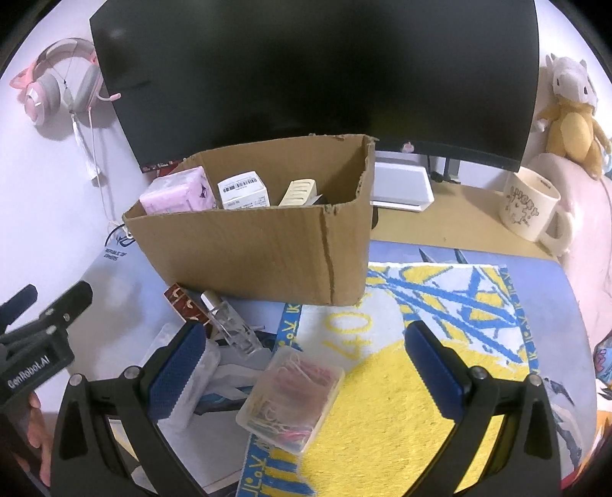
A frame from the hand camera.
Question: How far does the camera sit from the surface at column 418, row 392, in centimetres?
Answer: 14.1

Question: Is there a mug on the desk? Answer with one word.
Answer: Yes

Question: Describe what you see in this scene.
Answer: A desk holds an open cardboard box with several small packages in it, in front of a large dark monitor. A clear plastic container, a small clear bottle and a yellow, blue and white cloth are in front of the box, and a white mug stands to the right. Headphones hang on the left, a plush toy sits on the right, and black gripper fingers with blue pads reach in from the bottom.

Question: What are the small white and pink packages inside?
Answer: An open cardboard box

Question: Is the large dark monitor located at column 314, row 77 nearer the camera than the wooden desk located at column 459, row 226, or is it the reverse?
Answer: large dark monitor

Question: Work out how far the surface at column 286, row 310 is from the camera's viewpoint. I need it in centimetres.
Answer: 21.4

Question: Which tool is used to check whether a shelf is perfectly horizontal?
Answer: A spirit level

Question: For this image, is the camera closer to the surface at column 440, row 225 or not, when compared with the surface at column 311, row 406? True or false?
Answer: false

